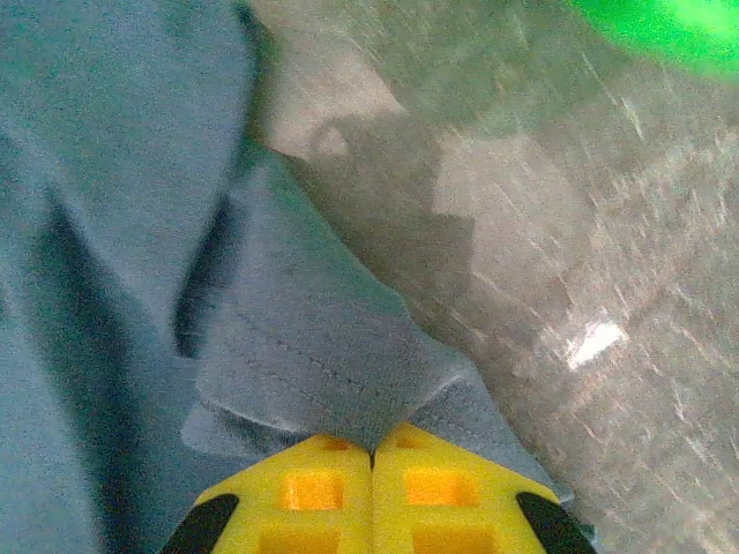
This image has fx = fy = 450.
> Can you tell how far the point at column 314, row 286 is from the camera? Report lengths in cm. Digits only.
11.1
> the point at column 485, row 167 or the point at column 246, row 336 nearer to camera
point at column 246, row 336
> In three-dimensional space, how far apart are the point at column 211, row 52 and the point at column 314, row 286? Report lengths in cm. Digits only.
7.2
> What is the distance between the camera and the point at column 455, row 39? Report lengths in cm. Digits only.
12.4
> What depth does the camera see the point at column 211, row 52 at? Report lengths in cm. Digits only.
12.3
